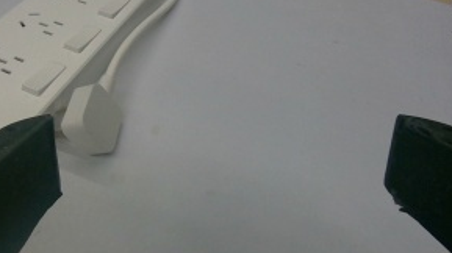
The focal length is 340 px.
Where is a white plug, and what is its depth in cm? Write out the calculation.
Location: (91, 124)
Edge pixels: (82, 152), (103, 89)
Span in the image = sqrt((103 - 82)^2 + (152 - 89)^2) = 66 px
Real span ≈ 4.2 cm
Depth = focal length * real span / span in the image = 340 * 4.2 / 66 = 21.6 cm
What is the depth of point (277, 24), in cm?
32.0
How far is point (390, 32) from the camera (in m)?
0.323
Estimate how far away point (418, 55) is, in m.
0.306
